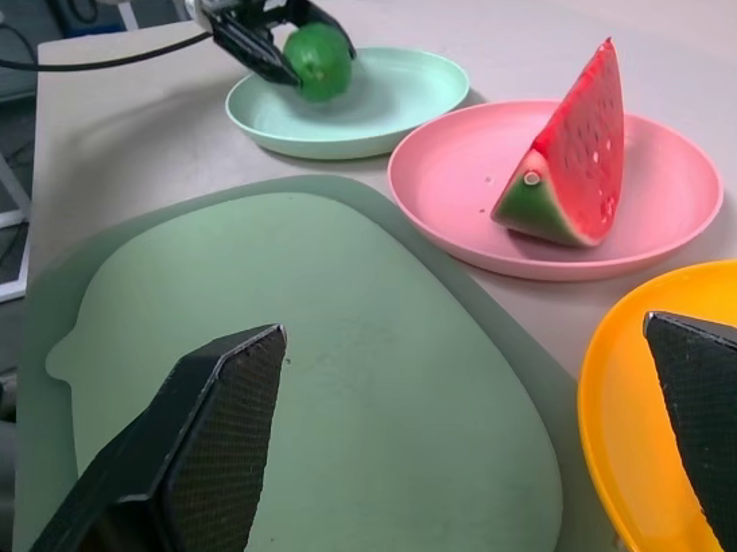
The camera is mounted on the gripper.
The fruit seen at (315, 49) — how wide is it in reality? 0.045 m
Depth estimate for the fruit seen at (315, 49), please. 0.391 m
